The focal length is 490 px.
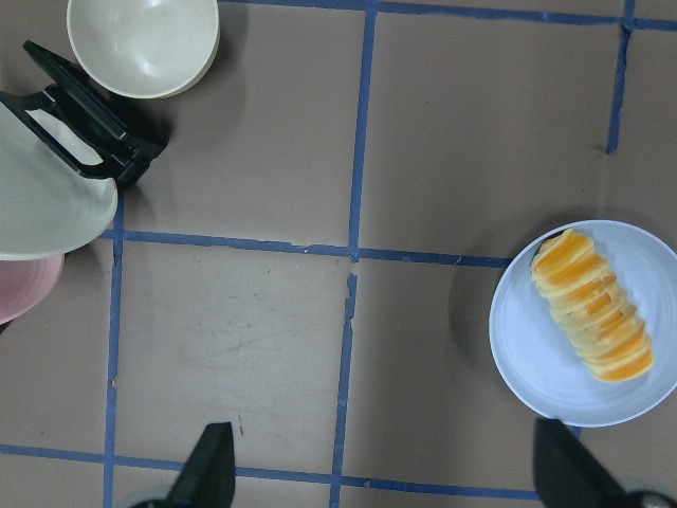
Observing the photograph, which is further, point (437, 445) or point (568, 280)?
point (437, 445)

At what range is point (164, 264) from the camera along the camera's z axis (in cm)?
50.3

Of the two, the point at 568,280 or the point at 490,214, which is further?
the point at 490,214

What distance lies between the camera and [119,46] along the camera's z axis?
0.468 metres

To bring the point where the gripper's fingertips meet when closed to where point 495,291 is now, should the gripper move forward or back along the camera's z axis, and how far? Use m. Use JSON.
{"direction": "forward", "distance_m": 0.303}

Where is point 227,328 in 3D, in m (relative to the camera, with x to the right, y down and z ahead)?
(-0.117, 0.075, 0.506)

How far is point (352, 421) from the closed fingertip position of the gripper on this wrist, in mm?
367

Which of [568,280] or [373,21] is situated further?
[373,21]

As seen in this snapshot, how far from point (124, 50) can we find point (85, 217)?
0.545 feet

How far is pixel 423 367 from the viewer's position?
1.646 feet

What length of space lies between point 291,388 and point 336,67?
0.327 m

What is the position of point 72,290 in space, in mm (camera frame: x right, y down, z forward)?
(-279, 36, 508)

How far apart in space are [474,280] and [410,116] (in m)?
0.175

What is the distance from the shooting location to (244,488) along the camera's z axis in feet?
1.702

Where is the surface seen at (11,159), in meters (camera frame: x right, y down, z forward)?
(-0.297, -0.087, 0.439)

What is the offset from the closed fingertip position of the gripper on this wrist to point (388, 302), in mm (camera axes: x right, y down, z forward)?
(36, -11, 337)

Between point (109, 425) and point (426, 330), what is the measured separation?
0.349m

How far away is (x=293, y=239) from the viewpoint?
49.6 cm

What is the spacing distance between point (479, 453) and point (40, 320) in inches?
18.79

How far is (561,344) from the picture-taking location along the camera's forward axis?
1.614 feet

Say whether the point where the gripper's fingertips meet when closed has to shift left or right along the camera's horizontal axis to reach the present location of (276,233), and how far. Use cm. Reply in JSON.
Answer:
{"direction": "left", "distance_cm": 7.8}

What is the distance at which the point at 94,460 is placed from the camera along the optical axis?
20.57 inches

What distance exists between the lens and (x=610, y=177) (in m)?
0.480

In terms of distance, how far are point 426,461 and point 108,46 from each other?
516 millimetres

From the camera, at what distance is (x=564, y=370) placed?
494mm
